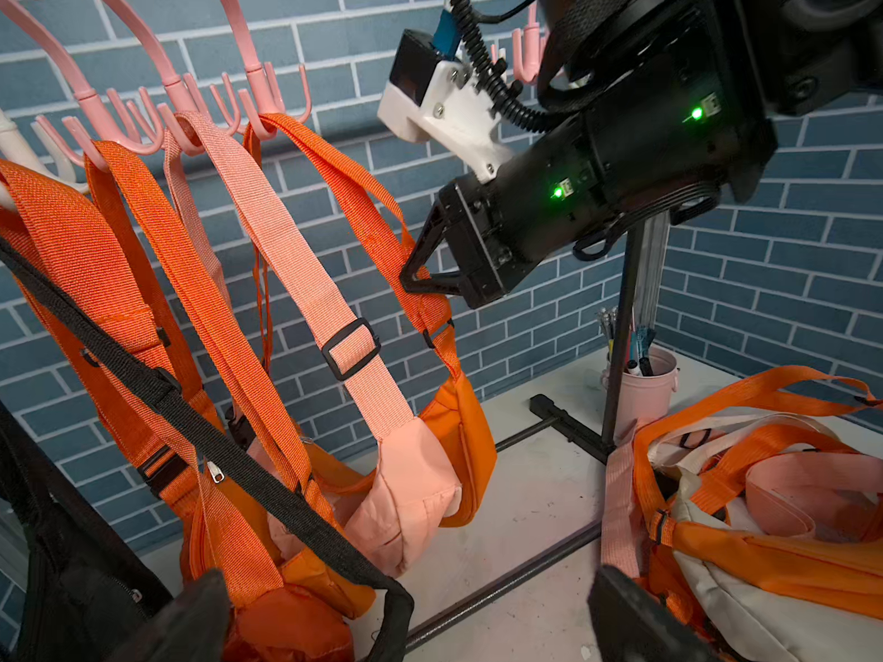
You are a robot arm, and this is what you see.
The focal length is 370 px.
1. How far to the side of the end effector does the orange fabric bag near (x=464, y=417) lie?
right: 43 millimetres
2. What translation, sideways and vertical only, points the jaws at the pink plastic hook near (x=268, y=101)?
left: 101 millimetres, up: 120 millimetres
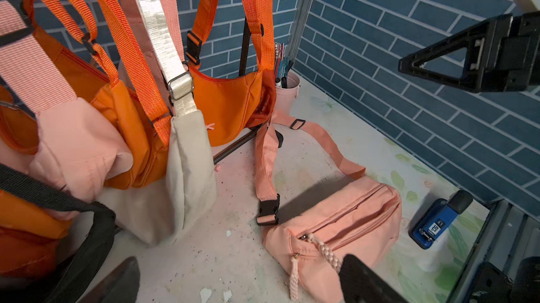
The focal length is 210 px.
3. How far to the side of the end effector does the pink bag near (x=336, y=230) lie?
right: 163 millimetres
